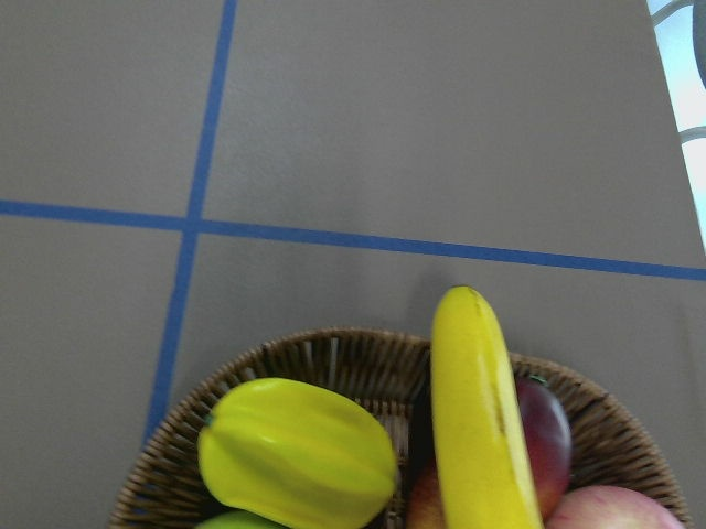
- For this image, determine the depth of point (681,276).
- From the lens, point (681,276) is about 40.1 centimeters away.
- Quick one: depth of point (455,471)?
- The z-distance from the camera to point (455,471) is 23.0 centimeters.
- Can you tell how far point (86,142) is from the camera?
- Point (86,142) sits 34.2 centimeters from the camera.
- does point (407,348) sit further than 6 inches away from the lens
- Yes
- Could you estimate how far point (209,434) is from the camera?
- The depth of point (209,434) is 23.7 centimeters.
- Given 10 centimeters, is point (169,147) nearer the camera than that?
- No
